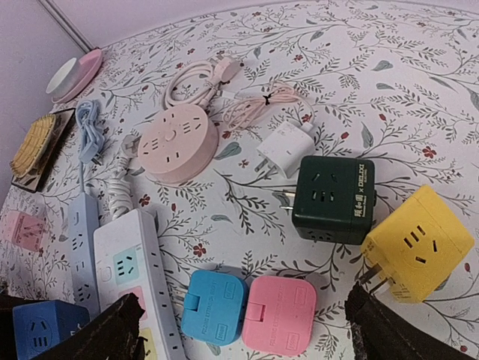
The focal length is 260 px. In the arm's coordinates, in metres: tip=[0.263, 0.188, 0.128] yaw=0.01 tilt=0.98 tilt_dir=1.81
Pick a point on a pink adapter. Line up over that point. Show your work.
Pink adapter: at (281, 303)
Spot straight below the gripper: (288, 306)
Gap right in the image ≈ -0.005 m
Gap up in the image ≈ 0.003 m
Image right, in the arm's axes = (cos(yaw), sin(yaw)) = (cos(0.01), sin(0.01)) = (1.000, 0.010)
Image up, in the arm's axes = (-sin(yaw), cos(yaw)) = (-0.010, 1.000)
Move = gap right × image right + gap up × image up = -0.005 × (1.000, 0.010) + 0.003 × (-0.010, 1.000) = (-0.005, 0.003) m
New position = tip + move = (0.263, 0.188) + (-0.005, 0.003) = (0.258, 0.191) m
Length of the move = √((-0.005)² + 0.003²) = 0.006 m
Lined up to begin with (within 0.02 m)? 0.006 < 0.02, so yes
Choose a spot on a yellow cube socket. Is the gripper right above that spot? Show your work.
Yellow cube socket: at (418, 245)
Spot straight below the gripper: (288, 306)
Gap right in the image ≈ 0.095 m
Gap up in the image ≈ 0.025 m
Image right, in the arm's axes = (cos(yaw), sin(yaw)) = (cos(0.01), sin(0.01)) = (1.000, 0.010)
Image up, in the arm's axes = (-sin(yaw), cos(yaw)) = (-0.010, 1.000)
Move = gap right × image right + gap up × image up = 0.095 × (1.000, 0.010) + 0.025 × (-0.010, 1.000) = (0.095, 0.026) m
New position = tip + move = (0.263, 0.188) + (0.095, 0.026) = (0.358, 0.214) m
Length of the move = √(0.095² + 0.026²) = 0.098 m
Lined up (within 0.02 m)? 0.098 ≥ 0.02, so no
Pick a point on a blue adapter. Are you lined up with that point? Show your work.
Blue adapter: at (217, 296)
Spot straight below the gripper: (288, 306)
Gap right in the image ≈ -0.061 m
Gap up in the image ≈ 0.011 m
Image right, in the arm's axes = (cos(yaw), sin(yaw)) = (cos(0.01), sin(0.01)) = (1.000, 0.010)
Image up, in the arm's axes = (-sin(yaw), cos(yaw)) = (-0.010, 1.000)
Move = gap right × image right + gap up × image up = -0.061 × (1.000, 0.010) + 0.011 × (-0.010, 1.000) = (-0.061, 0.010) m
New position = tip + move = (0.263, 0.188) + (-0.061, 0.010) = (0.202, 0.198) m
Length of the move = √((-0.061)² + 0.010²) = 0.062 m
Lined up (within 0.02 m)? 0.062 ≥ 0.02, so no
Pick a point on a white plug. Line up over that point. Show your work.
White plug: at (283, 149)
Spot straight below the gripper: (288, 306)
Gap right in the image ≈ 0.009 m
Gap up in the image ≈ 0.136 m
Image right, in the arm's axes = (cos(yaw), sin(yaw)) = (cos(0.01), sin(0.01)) = (1.000, 0.010)
Image up, in the arm's axes = (-sin(yaw), cos(yaw)) = (-0.010, 1.000)
Move = gap right × image right + gap up × image up = 0.009 × (1.000, 0.010) + 0.136 × (-0.010, 1.000) = (0.008, 0.136) m
New position = tip + move = (0.263, 0.188) + (0.008, 0.136) = (0.271, 0.324) m
Length of the move = √(0.008² + 0.136²) = 0.136 m
Lined up to begin with (within 0.02 m)? 0.136 ≥ 0.02, so no
